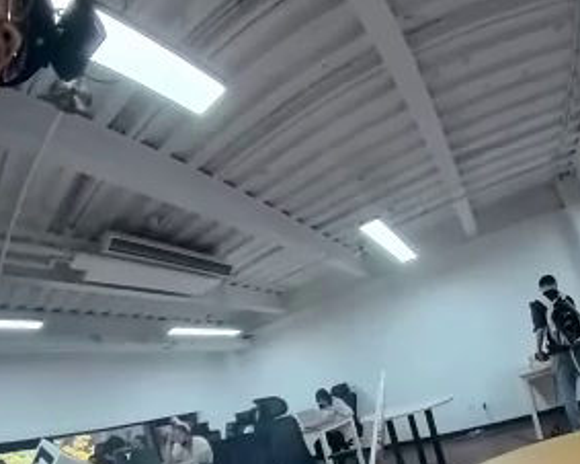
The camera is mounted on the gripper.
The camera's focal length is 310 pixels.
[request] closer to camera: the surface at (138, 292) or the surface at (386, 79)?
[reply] the surface at (386, 79)
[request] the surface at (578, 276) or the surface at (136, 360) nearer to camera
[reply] the surface at (578, 276)
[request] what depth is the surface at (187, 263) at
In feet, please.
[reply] 12.2 ft
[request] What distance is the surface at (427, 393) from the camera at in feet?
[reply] 12.9 ft
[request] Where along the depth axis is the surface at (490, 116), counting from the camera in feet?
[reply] 8.9 ft
